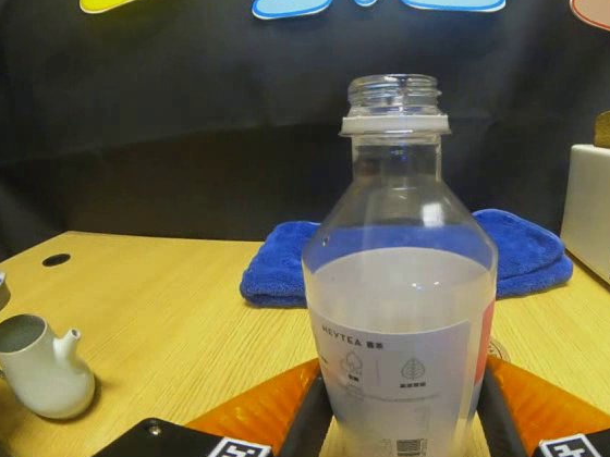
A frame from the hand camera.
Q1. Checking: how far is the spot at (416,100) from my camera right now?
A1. 3.5 in.

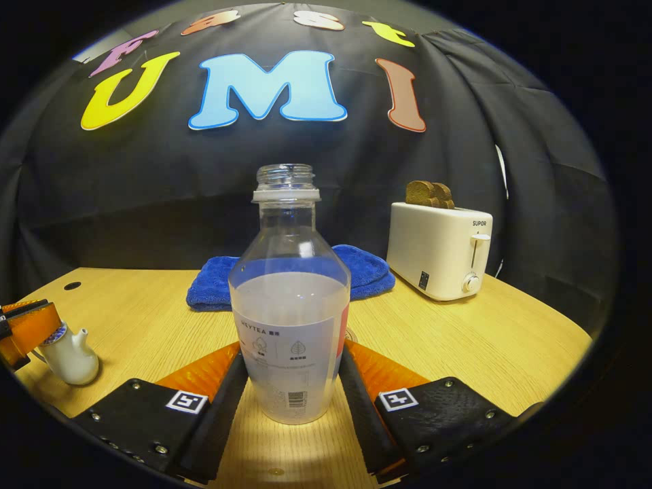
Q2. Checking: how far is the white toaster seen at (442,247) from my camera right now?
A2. 11.7 in.

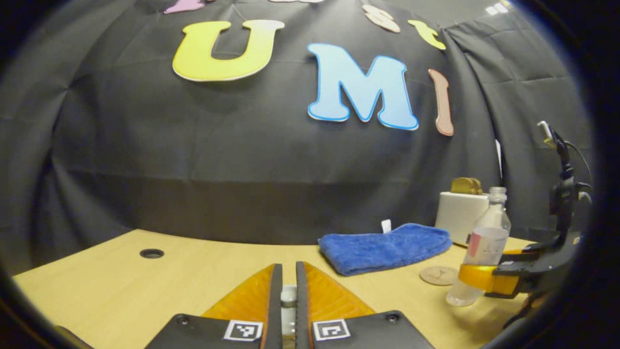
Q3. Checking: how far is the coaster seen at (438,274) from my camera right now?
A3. 12.7 in.

